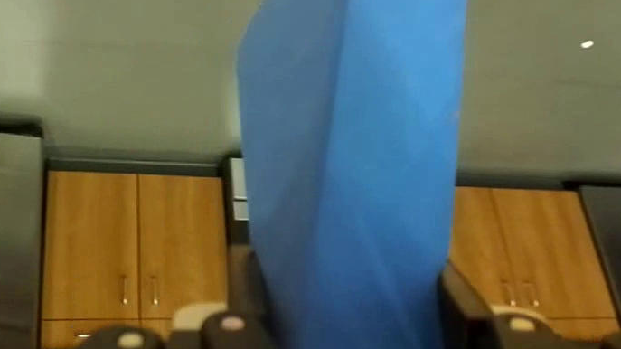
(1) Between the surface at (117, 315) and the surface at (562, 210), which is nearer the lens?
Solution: The surface at (117, 315).
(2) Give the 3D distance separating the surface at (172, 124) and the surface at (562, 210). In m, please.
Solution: 2.12 meters.
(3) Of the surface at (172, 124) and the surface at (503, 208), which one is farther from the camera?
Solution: The surface at (503, 208).
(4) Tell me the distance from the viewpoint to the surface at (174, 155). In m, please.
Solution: 2.69 meters.
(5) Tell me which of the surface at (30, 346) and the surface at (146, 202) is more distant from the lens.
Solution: The surface at (146, 202).
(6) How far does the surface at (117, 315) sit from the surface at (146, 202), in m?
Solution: 0.51 meters.
